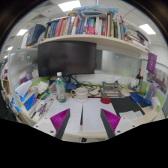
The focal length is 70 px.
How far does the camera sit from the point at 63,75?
25.61 inches

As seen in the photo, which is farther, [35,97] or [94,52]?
[94,52]

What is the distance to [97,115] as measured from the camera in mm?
351

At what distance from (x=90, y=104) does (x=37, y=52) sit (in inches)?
25.10

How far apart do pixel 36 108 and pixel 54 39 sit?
21.48 inches

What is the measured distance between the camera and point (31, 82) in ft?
1.053

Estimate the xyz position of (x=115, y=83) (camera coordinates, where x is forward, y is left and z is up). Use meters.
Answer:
(0.657, -0.345, 0.002)

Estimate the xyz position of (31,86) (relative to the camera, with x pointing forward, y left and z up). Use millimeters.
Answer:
(416, 448, -24)

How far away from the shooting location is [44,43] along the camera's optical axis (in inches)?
16.35

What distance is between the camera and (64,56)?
524mm

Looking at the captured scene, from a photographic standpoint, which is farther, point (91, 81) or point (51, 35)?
point (91, 81)

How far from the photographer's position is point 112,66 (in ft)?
2.238

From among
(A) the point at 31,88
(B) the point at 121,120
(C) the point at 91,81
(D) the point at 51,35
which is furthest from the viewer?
(C) the point at 91,81

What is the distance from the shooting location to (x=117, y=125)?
0.246 ft

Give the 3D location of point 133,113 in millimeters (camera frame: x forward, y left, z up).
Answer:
(317, -338, -206)

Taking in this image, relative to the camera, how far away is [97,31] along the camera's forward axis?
1.219 feet

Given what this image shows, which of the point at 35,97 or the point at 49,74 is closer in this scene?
the point at 35,97

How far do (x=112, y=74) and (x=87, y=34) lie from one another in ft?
1.738

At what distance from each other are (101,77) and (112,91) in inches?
7.78

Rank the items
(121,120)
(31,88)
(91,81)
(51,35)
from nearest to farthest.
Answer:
1. (121,120)
2. (31,88)
3. (51,35)
4. (91,81)

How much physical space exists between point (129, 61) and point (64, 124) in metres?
0.865

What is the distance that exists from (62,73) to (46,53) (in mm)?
246

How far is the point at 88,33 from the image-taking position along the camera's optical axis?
0.368 meters
